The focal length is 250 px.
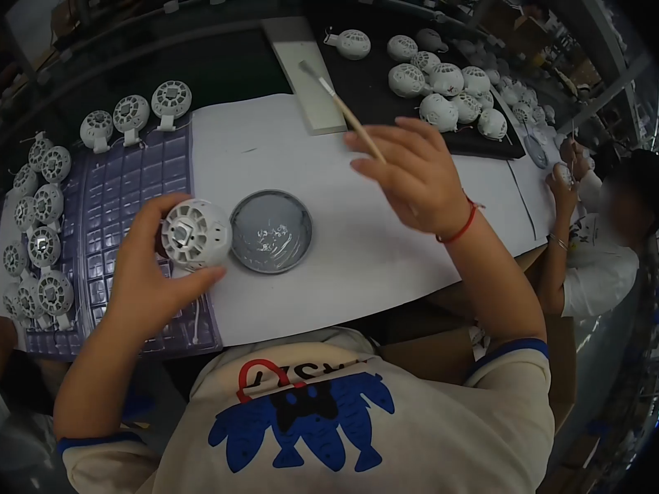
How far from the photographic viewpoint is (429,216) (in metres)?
0.209

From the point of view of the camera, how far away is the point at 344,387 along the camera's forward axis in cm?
21.8

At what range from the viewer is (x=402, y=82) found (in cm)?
33.2

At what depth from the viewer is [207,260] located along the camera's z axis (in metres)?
0.184

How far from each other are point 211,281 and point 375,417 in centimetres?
19.0

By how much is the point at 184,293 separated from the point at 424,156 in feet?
0.726

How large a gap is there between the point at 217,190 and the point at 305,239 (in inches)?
5.10

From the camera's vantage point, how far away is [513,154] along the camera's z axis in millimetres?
425

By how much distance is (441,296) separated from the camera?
37.7 centimetres

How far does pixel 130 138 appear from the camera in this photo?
0.265 meters

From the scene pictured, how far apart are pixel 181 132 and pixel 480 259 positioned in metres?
0.430

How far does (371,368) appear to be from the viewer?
0.253m

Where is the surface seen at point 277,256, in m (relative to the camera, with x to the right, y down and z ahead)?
(-0.060, 0.011, 0.290)

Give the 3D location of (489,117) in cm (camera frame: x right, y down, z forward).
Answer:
(30.0, -23.5, 35.1)

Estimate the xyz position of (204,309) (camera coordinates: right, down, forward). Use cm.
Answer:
(-14.3, 7.3, 26.0)

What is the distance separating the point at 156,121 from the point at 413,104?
1.383 ft

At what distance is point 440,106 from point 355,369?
373mm

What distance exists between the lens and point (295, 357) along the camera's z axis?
0.328m
